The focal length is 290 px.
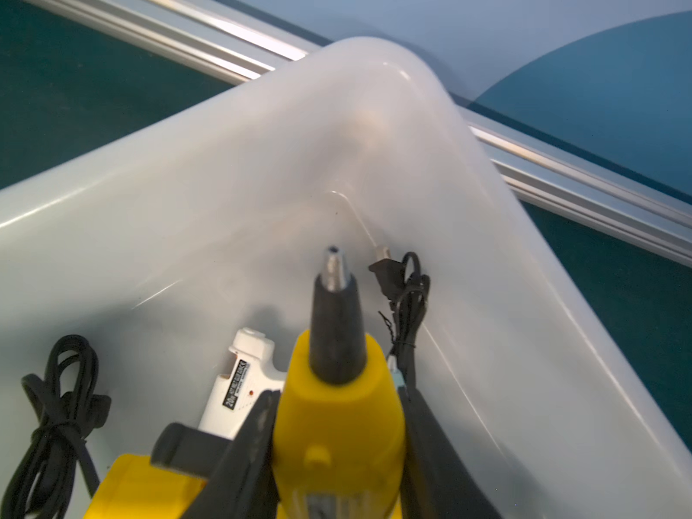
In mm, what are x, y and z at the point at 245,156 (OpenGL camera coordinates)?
(-54, 51, -149)

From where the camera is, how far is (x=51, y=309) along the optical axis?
0.148 metres

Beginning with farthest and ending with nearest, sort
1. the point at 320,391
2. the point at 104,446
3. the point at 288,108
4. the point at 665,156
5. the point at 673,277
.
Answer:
the point at 673,277 → the point at 665,156 → the point at 104,446 → the point at 288,108 → the point at 320,391

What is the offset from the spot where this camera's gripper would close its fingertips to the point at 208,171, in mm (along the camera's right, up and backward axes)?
(-64, 88, -43)

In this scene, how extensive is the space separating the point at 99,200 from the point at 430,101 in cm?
16.4

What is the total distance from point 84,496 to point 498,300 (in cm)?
27.0

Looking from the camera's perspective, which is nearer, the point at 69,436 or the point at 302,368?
the point at 302,368

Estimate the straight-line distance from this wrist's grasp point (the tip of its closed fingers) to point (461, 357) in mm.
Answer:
182

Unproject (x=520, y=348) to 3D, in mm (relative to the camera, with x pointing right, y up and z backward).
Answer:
(107, -51, -191)

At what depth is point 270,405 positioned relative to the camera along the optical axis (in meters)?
0.084

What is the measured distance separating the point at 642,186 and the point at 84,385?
1.400 feet

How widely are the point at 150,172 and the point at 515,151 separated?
24.2cm

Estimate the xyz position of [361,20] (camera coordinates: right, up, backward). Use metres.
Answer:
(0.011, 0.160, -0.202)

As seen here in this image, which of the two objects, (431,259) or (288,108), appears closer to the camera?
(288,108)

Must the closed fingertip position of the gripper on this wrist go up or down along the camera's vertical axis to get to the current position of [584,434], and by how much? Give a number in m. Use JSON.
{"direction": "down", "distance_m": 0.050}

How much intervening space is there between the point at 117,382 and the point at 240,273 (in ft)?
0.359

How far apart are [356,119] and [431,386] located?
0.208m

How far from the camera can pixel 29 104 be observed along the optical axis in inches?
8.57

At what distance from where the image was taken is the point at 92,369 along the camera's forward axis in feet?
0.573

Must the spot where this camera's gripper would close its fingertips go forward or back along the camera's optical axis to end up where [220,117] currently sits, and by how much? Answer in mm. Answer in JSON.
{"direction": "forward", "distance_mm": 30}

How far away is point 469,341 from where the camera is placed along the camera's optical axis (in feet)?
0.749

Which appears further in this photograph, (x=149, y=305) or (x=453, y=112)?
(x=149, y=305)

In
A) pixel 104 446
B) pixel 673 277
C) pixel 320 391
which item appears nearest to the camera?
pixel 320 391

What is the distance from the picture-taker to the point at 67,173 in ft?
0.357

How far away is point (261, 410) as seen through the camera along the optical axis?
3.24 inches

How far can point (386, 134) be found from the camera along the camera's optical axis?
175 mm

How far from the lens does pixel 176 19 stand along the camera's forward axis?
0.188 meters
